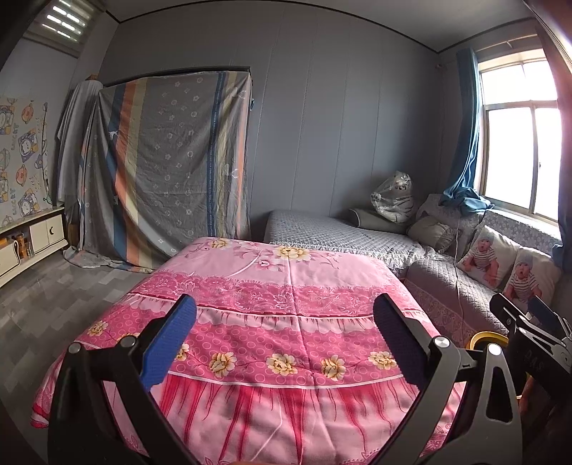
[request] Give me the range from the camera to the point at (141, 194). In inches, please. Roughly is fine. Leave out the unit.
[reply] 58
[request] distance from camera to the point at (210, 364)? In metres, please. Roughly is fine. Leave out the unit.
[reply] 0.27
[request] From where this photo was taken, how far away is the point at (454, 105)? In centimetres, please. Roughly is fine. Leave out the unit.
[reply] 170
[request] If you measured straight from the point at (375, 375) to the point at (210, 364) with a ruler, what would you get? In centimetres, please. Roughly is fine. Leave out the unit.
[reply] 26
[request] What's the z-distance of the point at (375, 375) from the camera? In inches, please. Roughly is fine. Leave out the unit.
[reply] 11
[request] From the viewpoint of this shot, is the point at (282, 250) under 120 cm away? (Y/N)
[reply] Y
